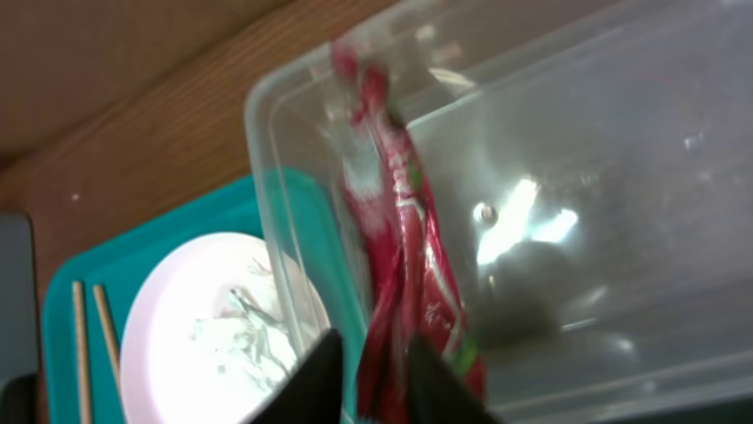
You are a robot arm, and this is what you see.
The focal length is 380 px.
Looking at a transparency of this image from its reverse side, is the teal tray at x=115, y=265 to the right or left?
A: left
B: right

B

After spinning the image a half circle, would the plate at x=207, y=355 lie left or right of centre?
A: right
B: left

A

To move the plate at x=207, y=355 off the picture by the shortest route, should it be slid right or left?
A: left
B: right

A

